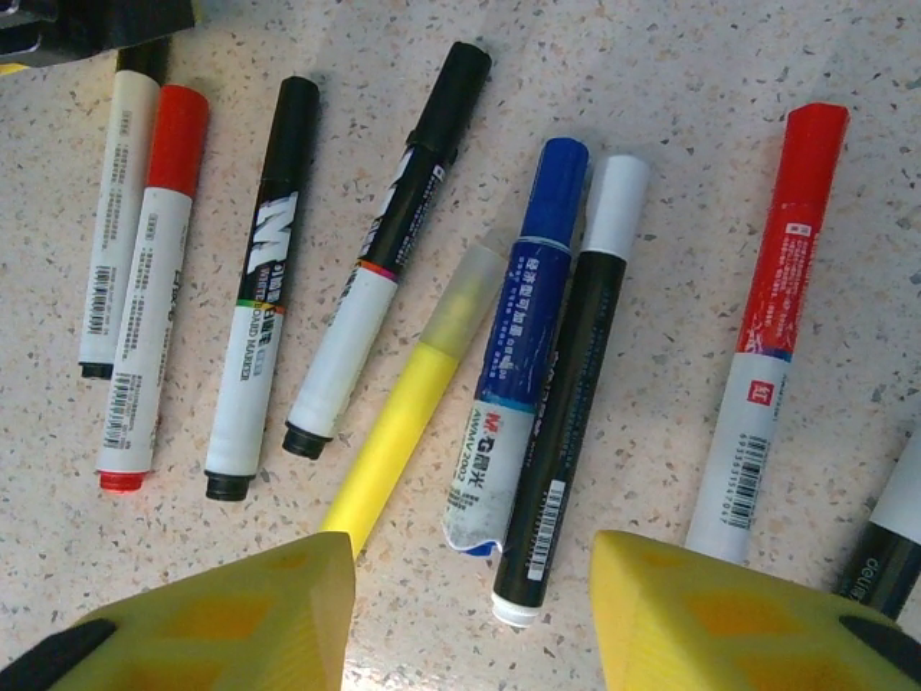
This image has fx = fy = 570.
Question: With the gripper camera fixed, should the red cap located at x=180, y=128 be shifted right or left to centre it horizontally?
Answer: Right

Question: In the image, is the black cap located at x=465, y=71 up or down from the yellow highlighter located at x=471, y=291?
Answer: Up

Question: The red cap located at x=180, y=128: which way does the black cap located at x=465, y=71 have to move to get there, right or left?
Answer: Left

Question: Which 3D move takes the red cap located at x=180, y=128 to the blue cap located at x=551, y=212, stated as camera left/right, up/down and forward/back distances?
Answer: 5.0 inches to the right; 1.5 inches down; 1.2 inches back

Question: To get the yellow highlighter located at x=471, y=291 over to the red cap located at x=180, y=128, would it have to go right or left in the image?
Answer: Left

